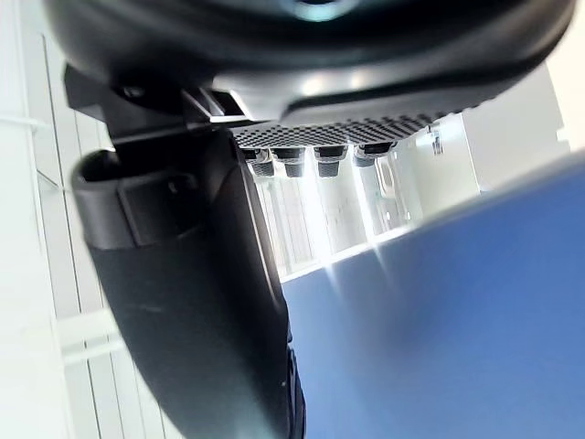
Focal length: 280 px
Depth check: is the spot at column 523, row 238 in front of the spot at column 269, row 380 from the camera's point of view? -> no
How far into the scene is the spot at column 499, row 240, counting from the camera? -> approximately 11.5 centimetres
what depth is the spot at column 148, row 225 at -> approximately 4.8 centimetres
what depth is the spot at column 518, row 402 at -> approximately 10.6 centimetres
Find the distance between the spot at column 247, row 219 and the camera. -> approximately 6.4 centimetres
I want to know how far the spot at column 479, row 369 is from the camera. -> approximately 11.9 centimetres
